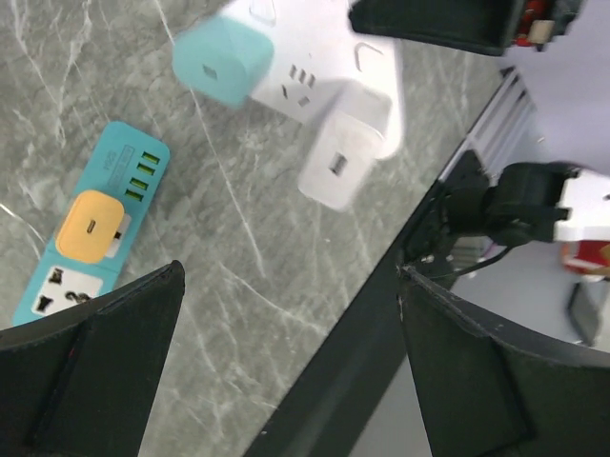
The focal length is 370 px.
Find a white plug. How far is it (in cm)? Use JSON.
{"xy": [350, 138], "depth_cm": 18.4}
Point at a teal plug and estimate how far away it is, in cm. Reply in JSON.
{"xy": [223, 57], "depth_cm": 18.5}
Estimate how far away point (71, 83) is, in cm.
27.8
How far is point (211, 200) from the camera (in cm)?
33.8
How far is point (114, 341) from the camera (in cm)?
9.8
